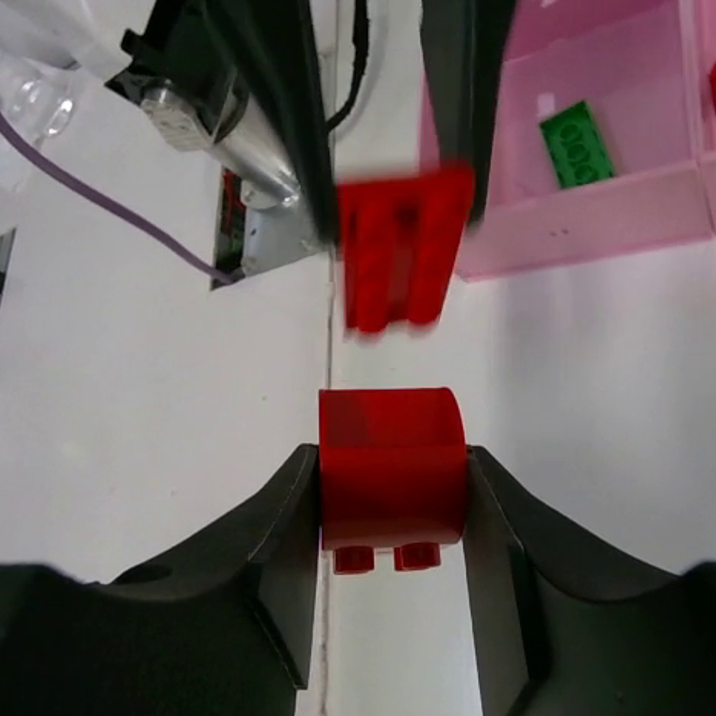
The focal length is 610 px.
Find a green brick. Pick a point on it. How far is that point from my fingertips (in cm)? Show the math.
Where the fingertips would meet: pixel (392, 463), depth ≈ 14.9 cm
Green brick: pixel (571, 134), depth ≈ 36.9 cm
Forward = object depth - fingertip depth = 36.9 - 14.9 = 22.0 cm
Right of the fingertips ≈ 10.6 cm
Down from the fingertips ≈ -17.0 cm
Distance = √(forward² + right² + down²) = √(22.0² + 10.6² + (-17.0)²) = 29.8 cm
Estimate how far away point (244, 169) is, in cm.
47.3
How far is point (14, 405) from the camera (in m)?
0.655
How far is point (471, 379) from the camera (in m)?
0.375
